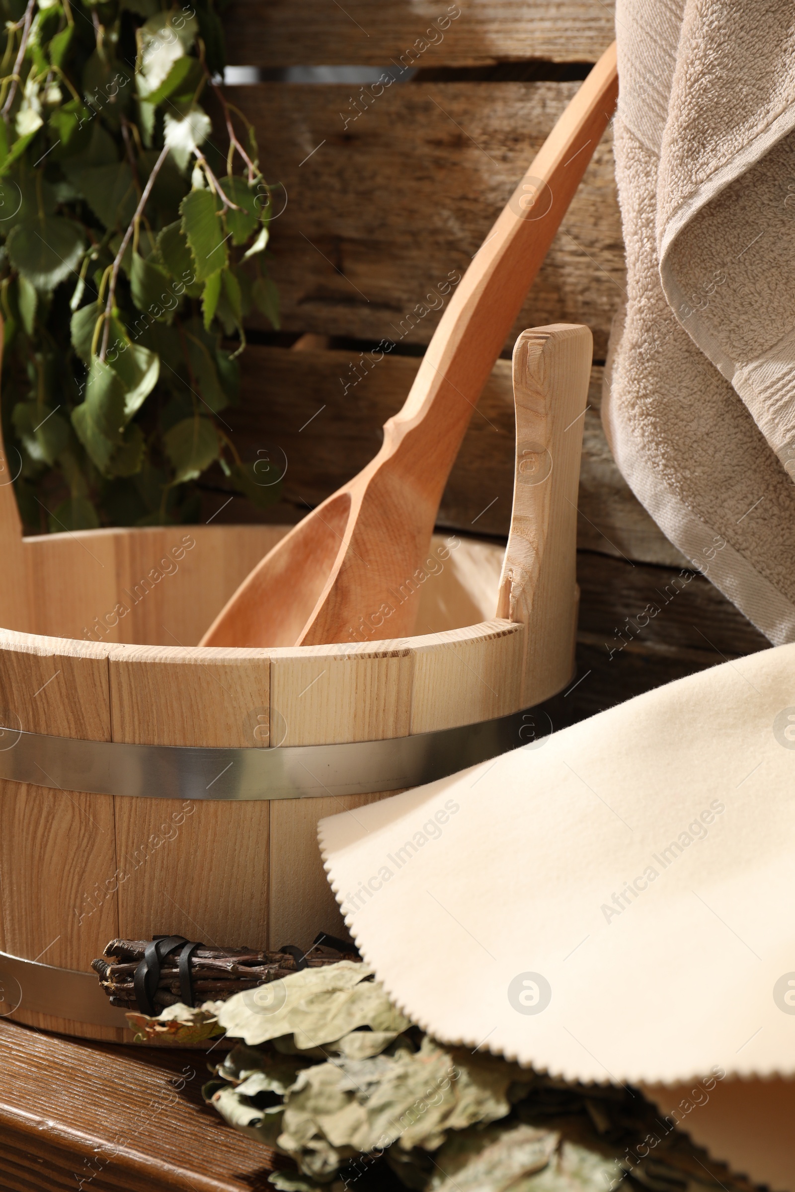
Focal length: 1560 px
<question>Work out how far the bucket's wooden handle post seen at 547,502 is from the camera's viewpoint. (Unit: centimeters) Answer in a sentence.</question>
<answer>Along the camera's viewing axis, the bucket's wooden handle post seen at 547,502 is 69.0 cm out.</answer>
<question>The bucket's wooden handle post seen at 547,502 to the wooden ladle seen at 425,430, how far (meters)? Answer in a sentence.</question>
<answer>The direct distance between the bucket's wooden handle post seen at 547,502 and the wooden ladle seen at 425,430 works out to 0.113 m.</answer>
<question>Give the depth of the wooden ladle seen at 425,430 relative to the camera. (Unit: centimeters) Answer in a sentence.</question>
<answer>Along the camera's viewing axis, the wooden ladle seen at 425,430 is 78.1 cm out.</answer>
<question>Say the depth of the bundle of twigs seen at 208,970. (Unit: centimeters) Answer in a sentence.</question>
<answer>The camera sees the bundle of twigs seen at 208,970 at a depth of 62.3 cm.</answer>
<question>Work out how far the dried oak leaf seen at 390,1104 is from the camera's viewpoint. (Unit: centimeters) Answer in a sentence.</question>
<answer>From the viewpoint of this photo, the dried oak leaf seen at 390,1104 is 55.3 cm away.</answer>
